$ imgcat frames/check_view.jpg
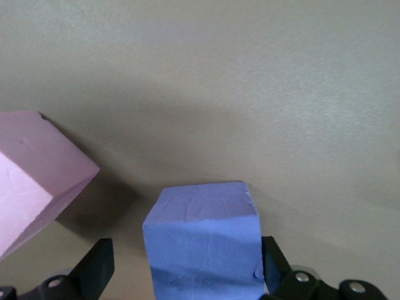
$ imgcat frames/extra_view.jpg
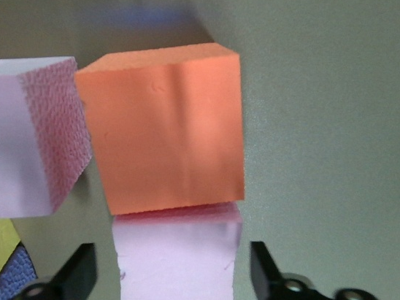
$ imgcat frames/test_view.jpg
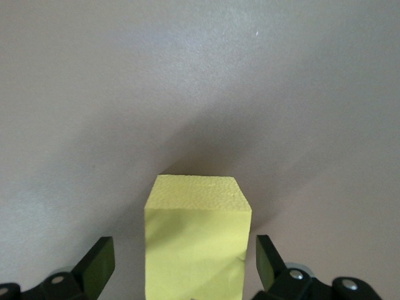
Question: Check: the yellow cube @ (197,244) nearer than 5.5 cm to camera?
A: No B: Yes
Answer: A

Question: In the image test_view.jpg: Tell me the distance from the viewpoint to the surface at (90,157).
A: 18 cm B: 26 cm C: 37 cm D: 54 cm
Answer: A

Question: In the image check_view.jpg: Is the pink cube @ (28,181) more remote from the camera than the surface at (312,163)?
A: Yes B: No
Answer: B

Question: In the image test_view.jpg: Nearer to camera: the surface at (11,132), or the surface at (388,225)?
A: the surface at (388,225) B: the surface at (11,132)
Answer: B

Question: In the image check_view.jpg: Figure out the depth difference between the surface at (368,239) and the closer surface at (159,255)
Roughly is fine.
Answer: 5 cm

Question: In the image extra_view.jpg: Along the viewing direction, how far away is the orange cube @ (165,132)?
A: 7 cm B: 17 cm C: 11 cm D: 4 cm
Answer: C

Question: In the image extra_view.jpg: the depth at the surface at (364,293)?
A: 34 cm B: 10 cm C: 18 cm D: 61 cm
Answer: B

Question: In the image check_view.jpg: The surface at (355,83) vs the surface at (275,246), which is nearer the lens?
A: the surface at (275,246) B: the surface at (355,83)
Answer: A

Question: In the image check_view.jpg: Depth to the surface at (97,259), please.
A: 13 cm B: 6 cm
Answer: A

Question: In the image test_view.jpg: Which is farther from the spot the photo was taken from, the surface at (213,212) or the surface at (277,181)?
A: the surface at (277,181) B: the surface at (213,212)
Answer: A

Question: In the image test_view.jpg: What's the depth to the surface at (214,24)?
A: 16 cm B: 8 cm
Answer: A

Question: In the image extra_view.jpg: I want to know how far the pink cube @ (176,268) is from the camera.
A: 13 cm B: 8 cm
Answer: A

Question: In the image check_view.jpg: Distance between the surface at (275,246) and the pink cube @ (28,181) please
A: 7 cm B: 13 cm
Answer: B

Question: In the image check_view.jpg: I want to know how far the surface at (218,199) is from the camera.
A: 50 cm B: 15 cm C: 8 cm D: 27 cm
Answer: B

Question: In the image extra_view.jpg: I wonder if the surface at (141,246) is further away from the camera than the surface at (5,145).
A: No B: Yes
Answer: B

